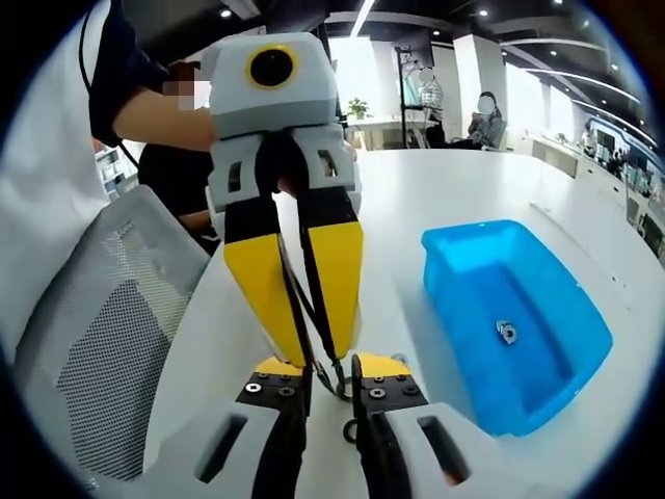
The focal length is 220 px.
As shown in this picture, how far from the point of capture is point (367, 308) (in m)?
0.183

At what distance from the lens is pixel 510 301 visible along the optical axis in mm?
152

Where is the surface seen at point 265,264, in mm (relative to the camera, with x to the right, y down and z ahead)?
(-23, 3, 73)

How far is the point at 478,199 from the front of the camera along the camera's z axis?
0.320 meters

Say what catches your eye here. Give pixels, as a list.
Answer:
- mesh chair [105, 344]

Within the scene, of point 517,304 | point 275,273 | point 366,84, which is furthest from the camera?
point 366,84

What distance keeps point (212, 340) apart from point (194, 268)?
5.32 inches

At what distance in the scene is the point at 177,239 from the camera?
9.68 inches

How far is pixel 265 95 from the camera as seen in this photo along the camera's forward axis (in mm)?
93

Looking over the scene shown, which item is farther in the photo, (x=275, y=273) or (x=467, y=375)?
(x=467, y=375)

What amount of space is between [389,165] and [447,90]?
4.096m

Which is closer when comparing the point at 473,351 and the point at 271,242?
the point at 271,242

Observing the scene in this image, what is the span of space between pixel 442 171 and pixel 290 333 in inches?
20.57

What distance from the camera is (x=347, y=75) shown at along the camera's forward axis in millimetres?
2872

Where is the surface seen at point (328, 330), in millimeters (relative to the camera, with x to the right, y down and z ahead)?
(-1, 24, 67)

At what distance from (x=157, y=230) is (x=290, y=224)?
19.8cm

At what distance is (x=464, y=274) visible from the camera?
187 mm

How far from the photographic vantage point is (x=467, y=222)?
0.872 ft
